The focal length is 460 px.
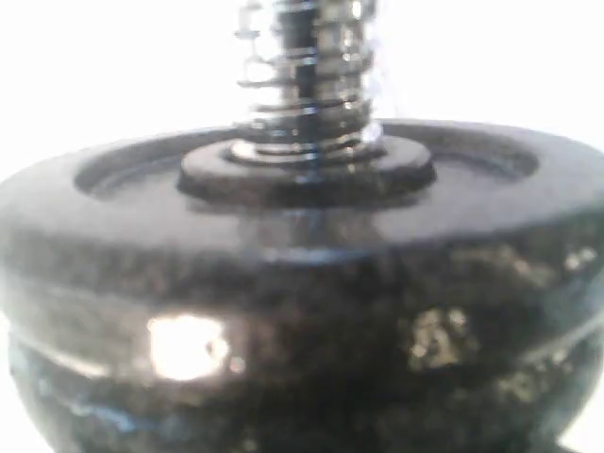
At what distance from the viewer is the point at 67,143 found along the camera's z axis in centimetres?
20.8

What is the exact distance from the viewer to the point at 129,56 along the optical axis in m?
0.211

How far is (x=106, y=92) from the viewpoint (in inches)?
8.27

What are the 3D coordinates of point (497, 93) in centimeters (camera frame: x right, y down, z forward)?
(8.8, -5.0, 21.0)

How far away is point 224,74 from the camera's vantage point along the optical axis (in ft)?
0.688

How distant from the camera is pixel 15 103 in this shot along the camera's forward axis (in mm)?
209

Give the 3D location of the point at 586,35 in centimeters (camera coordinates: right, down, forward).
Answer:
(12.8, -7.6, 21.1)

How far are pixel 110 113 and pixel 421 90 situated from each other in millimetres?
140

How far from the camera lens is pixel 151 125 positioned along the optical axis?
0.209 metres

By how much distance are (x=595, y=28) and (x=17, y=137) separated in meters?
0.263

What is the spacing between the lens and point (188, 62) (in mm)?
210

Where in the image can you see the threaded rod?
(307, 71)

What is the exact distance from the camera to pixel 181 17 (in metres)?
0.211

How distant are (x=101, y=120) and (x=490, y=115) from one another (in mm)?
174

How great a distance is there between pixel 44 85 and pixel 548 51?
0.227 m
